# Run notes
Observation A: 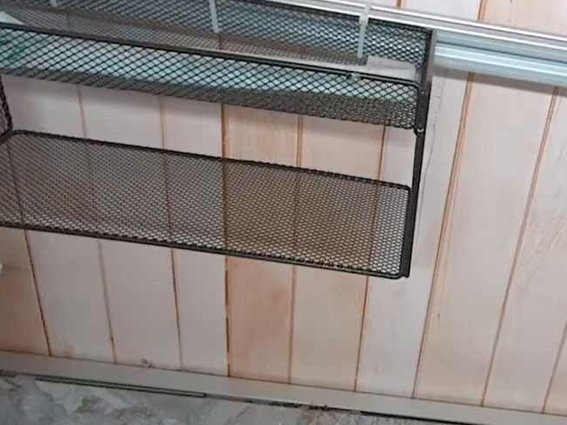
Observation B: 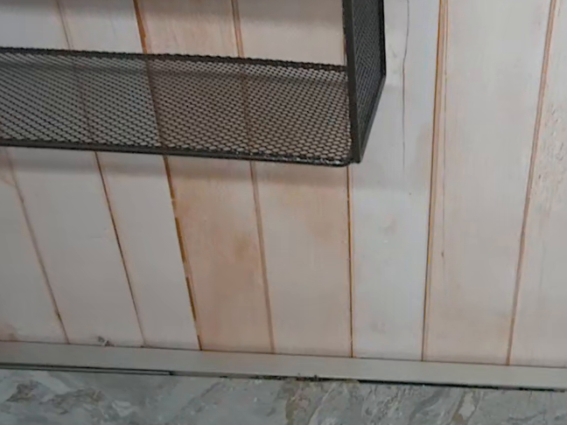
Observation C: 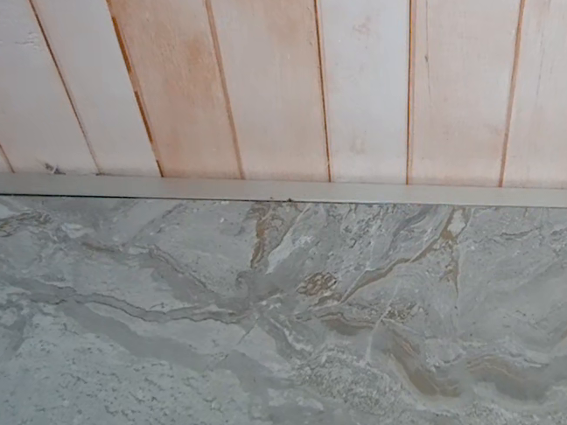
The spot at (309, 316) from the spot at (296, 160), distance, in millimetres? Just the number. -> 133
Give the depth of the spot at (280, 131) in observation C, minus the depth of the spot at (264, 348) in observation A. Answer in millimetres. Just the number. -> -194
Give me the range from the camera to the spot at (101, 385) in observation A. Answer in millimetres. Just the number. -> 664
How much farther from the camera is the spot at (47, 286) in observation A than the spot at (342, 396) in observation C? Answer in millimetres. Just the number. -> 336
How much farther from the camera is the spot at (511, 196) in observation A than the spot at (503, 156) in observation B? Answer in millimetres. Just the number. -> 95
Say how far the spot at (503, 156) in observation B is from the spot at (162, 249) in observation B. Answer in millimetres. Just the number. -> 281
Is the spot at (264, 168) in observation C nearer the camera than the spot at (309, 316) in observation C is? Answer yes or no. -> No
